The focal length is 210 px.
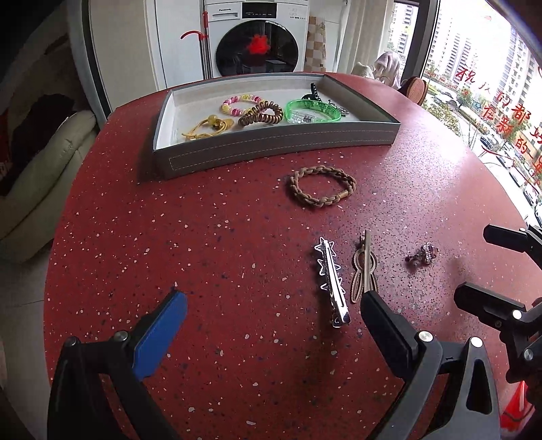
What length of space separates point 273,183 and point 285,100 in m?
0.198

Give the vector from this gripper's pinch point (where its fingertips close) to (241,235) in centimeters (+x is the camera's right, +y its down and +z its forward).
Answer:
(-2.3, -3.2, 2.1)

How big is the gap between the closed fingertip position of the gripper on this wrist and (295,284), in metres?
0.015

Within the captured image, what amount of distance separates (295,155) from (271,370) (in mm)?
193

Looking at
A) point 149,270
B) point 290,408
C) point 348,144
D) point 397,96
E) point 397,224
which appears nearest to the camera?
point 290,408

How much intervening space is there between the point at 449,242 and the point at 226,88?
0.386 metres

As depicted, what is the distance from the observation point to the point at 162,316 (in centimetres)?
8.0

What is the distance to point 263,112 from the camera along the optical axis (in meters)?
0.253

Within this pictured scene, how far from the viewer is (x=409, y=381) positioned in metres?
0.043

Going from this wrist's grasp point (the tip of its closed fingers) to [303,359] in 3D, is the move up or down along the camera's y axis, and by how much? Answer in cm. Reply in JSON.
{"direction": "down", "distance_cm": 4.1}

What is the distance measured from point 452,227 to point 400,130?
198mm

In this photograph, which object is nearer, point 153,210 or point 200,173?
point 153,210

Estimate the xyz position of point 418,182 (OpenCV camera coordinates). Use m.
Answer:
(0.172, -0.058, 0.199)

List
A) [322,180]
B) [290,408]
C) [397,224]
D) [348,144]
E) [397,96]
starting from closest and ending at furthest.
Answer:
[290,408]
[397,224]
[322,180]
[348,144]
[397,96]

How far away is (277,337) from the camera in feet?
0.373

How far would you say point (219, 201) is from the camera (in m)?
0.169

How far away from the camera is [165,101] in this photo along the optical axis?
9.04 inches

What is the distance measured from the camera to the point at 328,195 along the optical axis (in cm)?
17.6

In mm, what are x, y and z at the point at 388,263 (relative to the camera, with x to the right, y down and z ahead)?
(88, 25, 142)

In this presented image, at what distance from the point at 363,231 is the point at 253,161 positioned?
0.123m

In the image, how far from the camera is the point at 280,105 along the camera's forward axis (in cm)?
27.4

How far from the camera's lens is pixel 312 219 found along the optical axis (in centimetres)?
16.2

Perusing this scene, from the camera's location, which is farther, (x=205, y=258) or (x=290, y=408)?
(x=205, y=258)

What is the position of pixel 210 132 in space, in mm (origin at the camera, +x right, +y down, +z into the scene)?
(-76, -119, 224)

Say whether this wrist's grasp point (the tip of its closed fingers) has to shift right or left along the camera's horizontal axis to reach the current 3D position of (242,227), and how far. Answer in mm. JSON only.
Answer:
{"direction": "left", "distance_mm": 23}

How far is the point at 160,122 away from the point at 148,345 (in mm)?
222

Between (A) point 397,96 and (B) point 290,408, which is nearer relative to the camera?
(B) point 290,408
